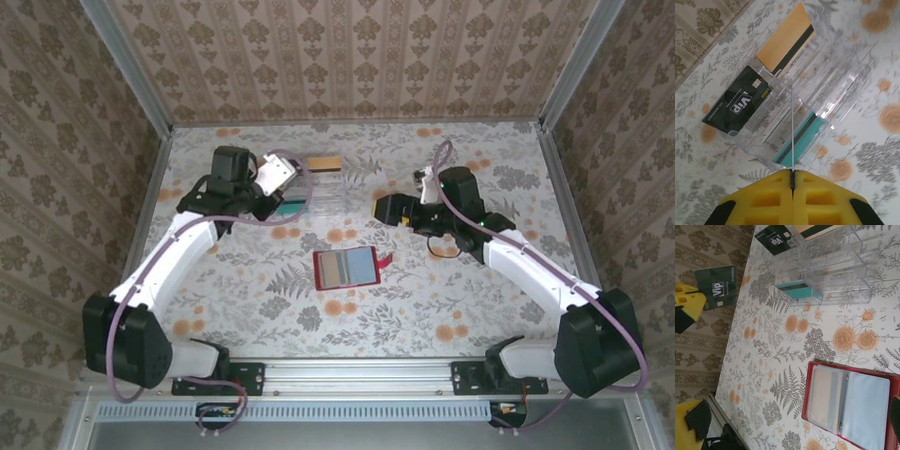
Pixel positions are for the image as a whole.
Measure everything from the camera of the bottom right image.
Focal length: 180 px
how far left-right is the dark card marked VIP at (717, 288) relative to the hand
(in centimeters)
Left 11.7 centimeters
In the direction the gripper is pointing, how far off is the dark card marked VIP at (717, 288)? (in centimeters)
20.2 centimeters
